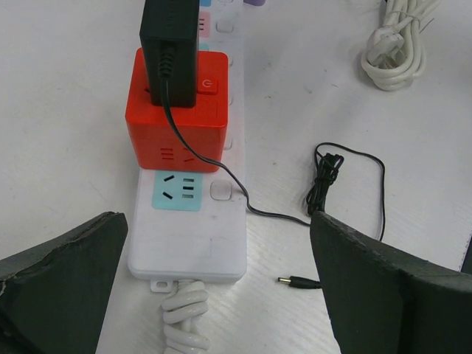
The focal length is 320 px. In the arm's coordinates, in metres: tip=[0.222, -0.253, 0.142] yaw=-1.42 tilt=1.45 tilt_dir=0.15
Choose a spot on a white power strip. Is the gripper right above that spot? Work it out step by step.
White power strip: at (189, 244)
Where the gripper would land: (213, 270)
Error right in the picture ≈ -0.017 m
Error up in the picture ≈ 0.017 m
Picture right, in the arm's axes = (cos(yaw), sin(yaw)) = (cos(-1.42), sin(-1.42)) = (0.150, -0.989)
Picture up, in the arm's axes = (-sin(yaw), cos(yaw)) = (0.989, 0.150)
Move = error right · picture right + error up · picture up = -0.017 · (0.150, -0.989) + 0.017 · (0.989, 0.150) = (0.014, 0.019) m
New position = tip + move = (0.222, -0.253) + (0.014, 0.019) = (0.236, -0.234) m
Length of the move = √(0.014² + 0.019²) = 0.024 m
Lined up (within 0.02 m)? 0.024 ≥ 0.02, so no
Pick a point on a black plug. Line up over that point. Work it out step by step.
Black plug: at (171, 48)
Where the gripper would land: (213, 270)
Error right in the picture ≈ -0.024 m
Error up in the picture ≈ 0.068 m
Picture right, in the arm's axes = (cos(yaw), sin(yaw)) = (cos(-1.42), sin(-1.42)) = (0.150, -0.989)
Picture up, in the arm's axes = (-sin(yaw), cos(yaw)) = (0.989, 0.150)
Move = error right · picture right + error up · picture up = -0.024 · (0.150, -0.989) + 0.068 · (0.989, 0.150) = (0.064, 0.034) m
New position = tip + move = (0.222, -0.253) + (0.064, 0.034) = (0.286, -0.219) m
Length of the move = √(0.064² + 0.034²) = 0.072 m
Lined up to begin with (within 0.02 m)? 0.072 ≥ 0.02, so no
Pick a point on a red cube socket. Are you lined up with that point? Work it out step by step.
Red cube socket: at (181, 124)
Where the gripper would land: (213, 270)
Error right in the picture ≈ -0.021 m
Error up in the picture ≈ 0.061 m
Picture right, in the arm's axes = (cos(yaw), sin(yaw)) = (cos(-1.42), sin(-1.42)) = (0.150, -0.989)
Picture up, in the arm's axes = (-sin(yaw), cos(yaw)) = (0.989, 0.150)
Move = error right · picture right + error up · picture up = -0.021 · (0.150, -0.989) + 0.061 · (0.989, 0.150) = (0.057, 0.030) m
New position = tip + move = (0.222, -0.253) + (0.057, 0.030) = (0.279, -0.223) m
Length of the move = √(0.057² + 0.030²) = 0.064 m
Lined up (within 0.02 m)? 0.064 ≥ 0.02, so no
